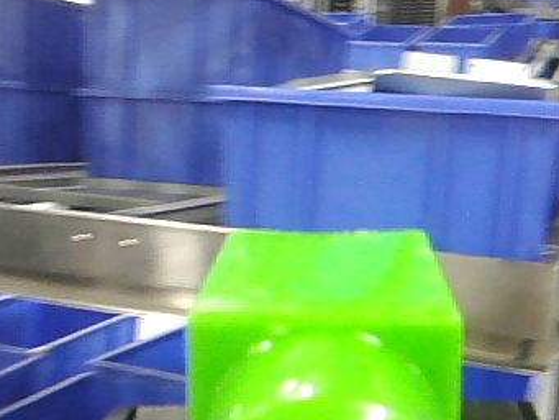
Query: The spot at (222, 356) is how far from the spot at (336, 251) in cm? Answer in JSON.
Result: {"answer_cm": 2.7}
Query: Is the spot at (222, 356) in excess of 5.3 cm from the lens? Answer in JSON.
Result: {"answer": true}
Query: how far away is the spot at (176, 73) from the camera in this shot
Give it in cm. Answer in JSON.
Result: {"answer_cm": 123.8}
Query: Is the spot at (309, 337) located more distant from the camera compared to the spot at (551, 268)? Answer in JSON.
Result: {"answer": false}
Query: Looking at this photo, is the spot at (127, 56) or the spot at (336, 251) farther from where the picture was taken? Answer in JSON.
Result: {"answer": "spot at (127, 56)"}
